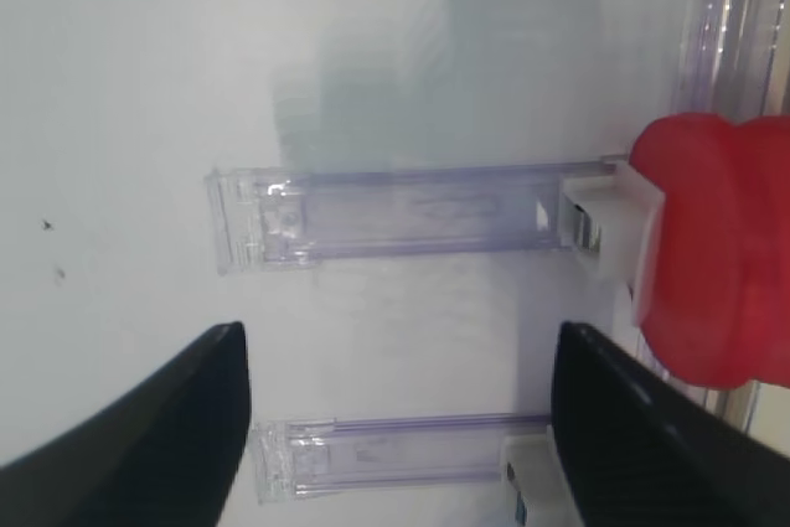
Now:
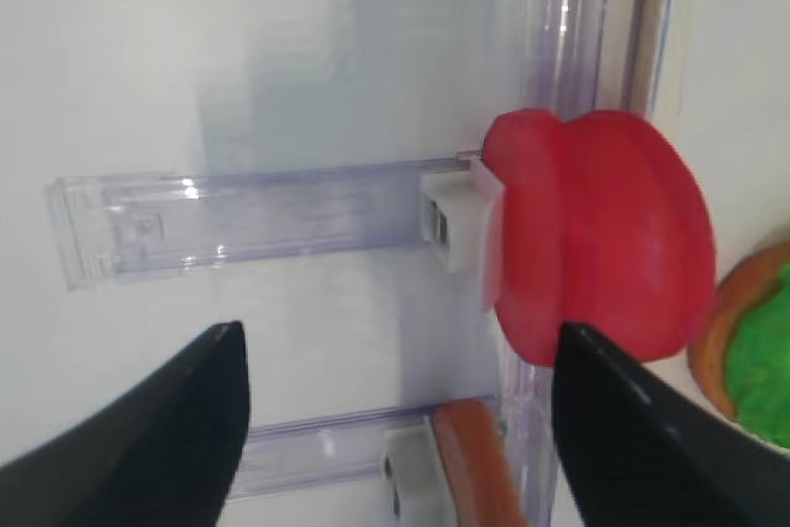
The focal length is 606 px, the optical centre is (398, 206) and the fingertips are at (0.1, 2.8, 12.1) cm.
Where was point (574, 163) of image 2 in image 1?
[755, 171]
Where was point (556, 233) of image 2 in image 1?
[732, 246]
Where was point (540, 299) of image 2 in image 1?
[707, 318]
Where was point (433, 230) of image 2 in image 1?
[574, 235]
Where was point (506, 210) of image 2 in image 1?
[665, 218]
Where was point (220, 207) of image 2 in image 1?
[356, 203]
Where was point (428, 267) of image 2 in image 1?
[558, 272]
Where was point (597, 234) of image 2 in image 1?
[779, 250]
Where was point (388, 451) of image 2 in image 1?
[510, 457]
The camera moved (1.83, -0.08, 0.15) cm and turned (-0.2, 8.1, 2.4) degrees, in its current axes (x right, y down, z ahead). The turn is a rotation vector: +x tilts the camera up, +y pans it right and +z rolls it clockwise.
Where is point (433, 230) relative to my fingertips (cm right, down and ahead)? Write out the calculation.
In image 1: (574, 235)
Lens distortion: small
Corrected for the turn = (574, 235) rotated by (0.2, -8.1, -2.4) degrees = (485, 227)
Disparity in x = 485 − 433 = 52 px
Pixels from centre = 485 − 398 = 87 px
Depth = (focal length × move right − pixels from centre × move ahead) ÷ disparity = (606 × 1.83 − 87 × 0.15) ÷ 52 = (1108.98 − 13.05) ÷ 52 = 1095.93 ÷ 52 = 21.1 cm
Right of the camera = (x − centre x) × depth ÷ focal length = (433 − 398) × 21.1 ÷ 606 = 1.2 cm
Down from the camera = (y − centre y) × depth ÷ focal length = (230 − 206) × 21.1 ÷ 606 = 0.8 cm
From the fingertips = (right, down, depth) − fingertips = (1.2, 0.8, 21.1) − (0.1, 2.8, 12.1) = (1.1, -2.0, 9.0) cm
Between the fingers? no
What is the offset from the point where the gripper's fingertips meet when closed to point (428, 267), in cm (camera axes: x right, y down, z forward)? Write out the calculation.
In image 1: (558, 272)
Lens distortion: small
Corrected for the turn = (558, 272) rotated by (0.2, -8.1, -2.4) degrees = (472, 263)
Disparity in x = 472 − 428 = 44 px
Pixels from centre = 472 − 398 = 74 px
Depth = (focal length × move right − pixels from centre × move ahead) ÷ disparity = (606 × 1.83 − 74 × 0.15) ÷ 44 = (1108.98 − 11.1) ÷ 44 = 1097.88 ÷ 44 = 25.0 cm
Right of the camera = (x − centre x) × depth ÷ focal length = (428 − 398) × 25.0 ÷ 606 = 1.2 cm
Down from the camera = (y − centre y) × depth ÷ focal length = (267 − 206) × 25.0 ÷ 606 = 2.5 cm
From the fingertips = (right, down, depth) − fingertips = (1.2, 2.5, 25.0) − (0.1, 2.8, 12.1) = (1.1, -0.3, 12.9) cm
Between the fingers? no
